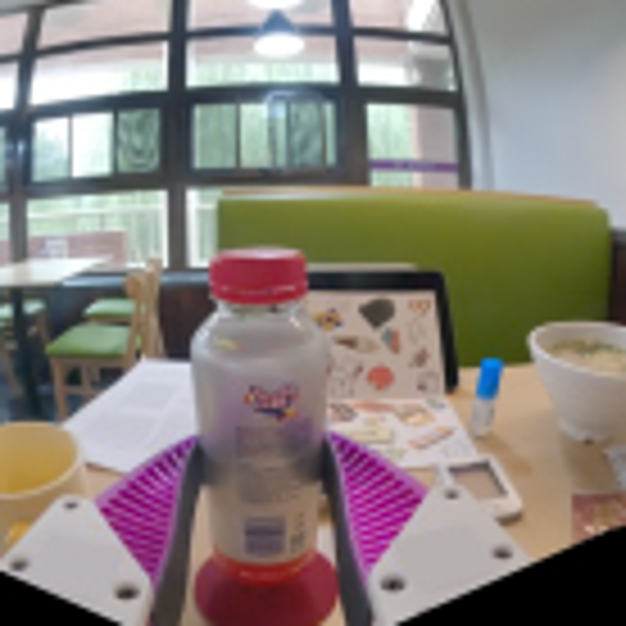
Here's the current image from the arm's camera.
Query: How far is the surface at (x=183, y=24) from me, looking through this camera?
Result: 2.29m.
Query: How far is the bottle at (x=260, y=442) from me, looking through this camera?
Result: 0.12m.
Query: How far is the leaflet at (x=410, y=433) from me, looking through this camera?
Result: 0.36m.
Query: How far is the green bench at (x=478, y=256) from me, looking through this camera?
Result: 1.05m.
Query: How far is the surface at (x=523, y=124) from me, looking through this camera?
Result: 1.97m.
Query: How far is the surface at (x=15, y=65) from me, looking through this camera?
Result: 2.05m.
